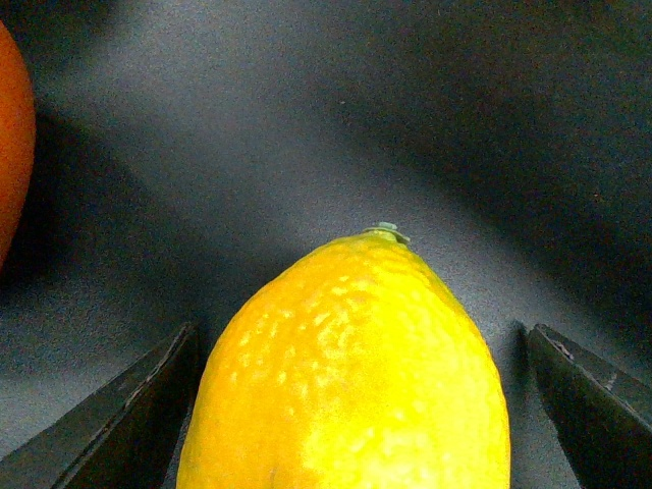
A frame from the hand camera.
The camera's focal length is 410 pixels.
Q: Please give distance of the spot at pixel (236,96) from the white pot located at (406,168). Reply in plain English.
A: I don't see a white pot.
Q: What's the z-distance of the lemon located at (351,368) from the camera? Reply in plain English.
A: Approximately 0.062 m.
